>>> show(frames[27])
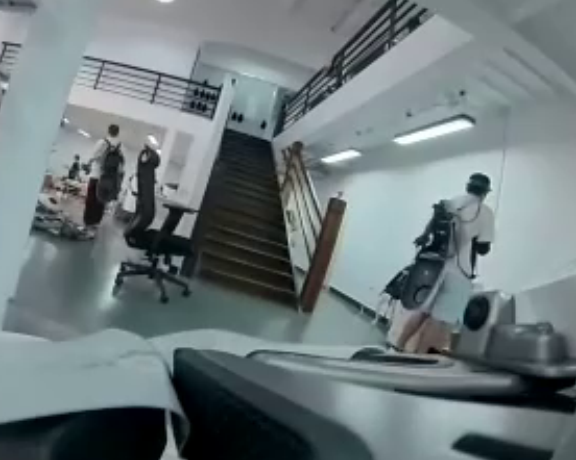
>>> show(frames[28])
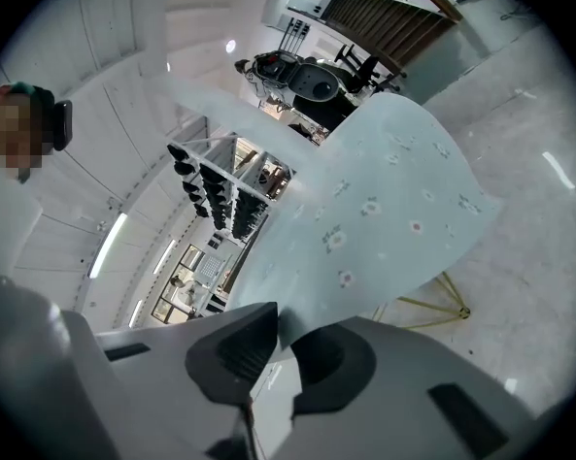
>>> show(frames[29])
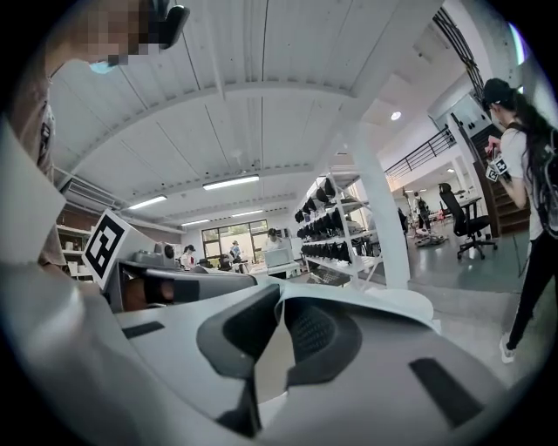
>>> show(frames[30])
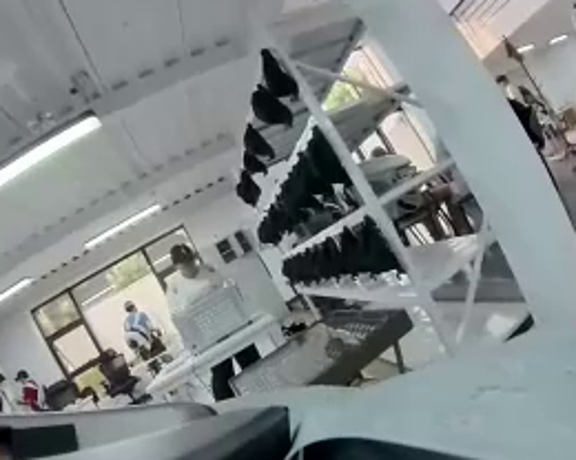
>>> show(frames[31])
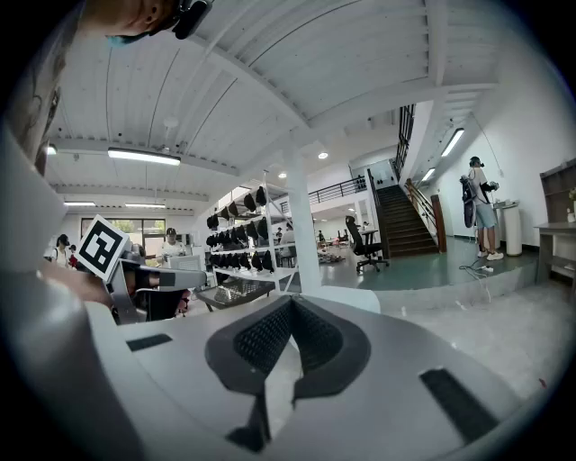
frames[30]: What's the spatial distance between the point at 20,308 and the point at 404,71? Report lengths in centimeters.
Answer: ~560 centimetres
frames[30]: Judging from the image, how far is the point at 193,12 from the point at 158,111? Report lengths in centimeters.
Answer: About 120 centimetres apart.
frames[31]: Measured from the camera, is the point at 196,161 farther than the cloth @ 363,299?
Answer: Yes.
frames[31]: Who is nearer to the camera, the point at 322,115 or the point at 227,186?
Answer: Pretty sure it's the point at 322,115.
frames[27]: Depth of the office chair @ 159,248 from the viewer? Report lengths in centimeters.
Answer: Approximately 225 centimetres.
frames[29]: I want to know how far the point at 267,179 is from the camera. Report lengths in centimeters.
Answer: Approximately 346 centimetres.
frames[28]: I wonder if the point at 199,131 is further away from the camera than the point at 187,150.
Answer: Yes.
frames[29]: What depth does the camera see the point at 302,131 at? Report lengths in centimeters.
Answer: Looks like 199 centimetres.
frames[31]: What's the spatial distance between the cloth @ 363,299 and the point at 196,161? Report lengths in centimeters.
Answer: My estimate is 319 centimetres.
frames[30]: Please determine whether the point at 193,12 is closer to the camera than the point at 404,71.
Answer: No.
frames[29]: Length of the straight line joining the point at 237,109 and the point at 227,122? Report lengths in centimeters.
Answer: About 26 centimetres.
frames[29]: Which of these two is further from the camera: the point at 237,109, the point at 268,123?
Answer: The farther one is the point at 268,123.
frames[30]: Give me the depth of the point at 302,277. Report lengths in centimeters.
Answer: Roughly 262 centimetres.
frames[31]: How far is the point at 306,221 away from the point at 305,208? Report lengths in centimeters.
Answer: My estimate is 19 centimetres.
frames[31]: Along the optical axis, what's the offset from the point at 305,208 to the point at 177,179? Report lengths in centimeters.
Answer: That's about 65 centimetres.
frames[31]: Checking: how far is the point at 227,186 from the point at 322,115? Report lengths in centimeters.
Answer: Somewhere around 282 centimetres.
